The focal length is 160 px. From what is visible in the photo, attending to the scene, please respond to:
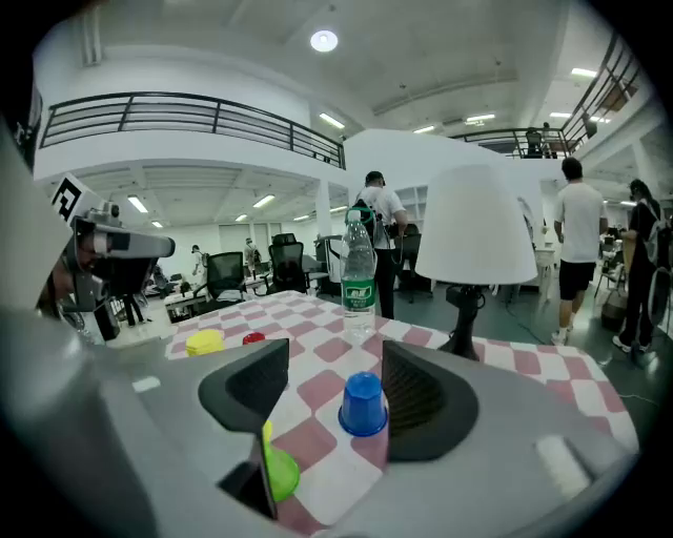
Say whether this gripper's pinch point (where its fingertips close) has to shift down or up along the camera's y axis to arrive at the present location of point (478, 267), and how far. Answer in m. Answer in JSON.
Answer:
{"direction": "up", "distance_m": 0.049}

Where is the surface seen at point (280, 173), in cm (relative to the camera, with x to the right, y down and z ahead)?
(-93.6, -157.6, 248.4)

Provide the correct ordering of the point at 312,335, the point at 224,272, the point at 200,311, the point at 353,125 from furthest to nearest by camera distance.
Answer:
the point at 353,125, the point at 224,272, the point at 200,311, the point at 312,335

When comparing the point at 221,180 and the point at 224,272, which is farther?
the point at 221,180

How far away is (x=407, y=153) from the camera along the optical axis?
2426mm

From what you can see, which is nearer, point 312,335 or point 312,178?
point 312,335

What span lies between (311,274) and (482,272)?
89.26 inches

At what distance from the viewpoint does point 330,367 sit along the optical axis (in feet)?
0.951

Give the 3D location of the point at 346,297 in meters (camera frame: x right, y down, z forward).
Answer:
(0.030, 0.080, 0.367)

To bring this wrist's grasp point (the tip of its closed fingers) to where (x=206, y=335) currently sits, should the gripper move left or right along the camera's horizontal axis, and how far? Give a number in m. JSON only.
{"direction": "left", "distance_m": 0.155}

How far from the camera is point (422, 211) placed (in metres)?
2.453

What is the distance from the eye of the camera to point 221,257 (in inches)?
63.77

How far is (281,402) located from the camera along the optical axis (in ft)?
0.674

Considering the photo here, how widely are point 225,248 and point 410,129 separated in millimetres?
8505

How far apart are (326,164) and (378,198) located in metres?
2.336

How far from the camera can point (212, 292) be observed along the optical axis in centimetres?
153.2

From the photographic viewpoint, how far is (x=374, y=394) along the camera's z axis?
0.150 metres

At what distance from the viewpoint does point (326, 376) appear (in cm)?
26.5

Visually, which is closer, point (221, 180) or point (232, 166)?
point (232, 166)

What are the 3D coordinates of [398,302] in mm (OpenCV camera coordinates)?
(899, 536, 2102)

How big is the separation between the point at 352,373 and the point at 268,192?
445.8 cm

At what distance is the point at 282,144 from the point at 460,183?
11.157 ft

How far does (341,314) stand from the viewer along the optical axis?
0.520m

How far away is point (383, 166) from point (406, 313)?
2745mm

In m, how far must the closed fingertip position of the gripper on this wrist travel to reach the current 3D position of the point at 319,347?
0.295

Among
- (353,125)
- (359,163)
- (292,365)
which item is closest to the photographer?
(292,365)

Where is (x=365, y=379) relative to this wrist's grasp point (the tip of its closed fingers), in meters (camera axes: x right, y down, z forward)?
(0.047, 0.094, 0.067)
